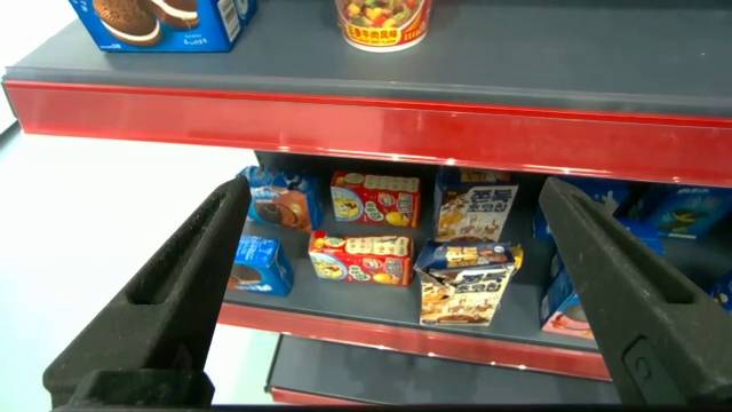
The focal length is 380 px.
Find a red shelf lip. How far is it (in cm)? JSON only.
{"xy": [494, 353], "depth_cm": 53.5}
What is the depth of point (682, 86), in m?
0.217
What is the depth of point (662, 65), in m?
0.231
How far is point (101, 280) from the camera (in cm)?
117.2
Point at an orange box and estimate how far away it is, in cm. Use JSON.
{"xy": [351, 258], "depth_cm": 52.9}
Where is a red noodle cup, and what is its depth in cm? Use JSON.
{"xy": [382, 23], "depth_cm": 24.3}
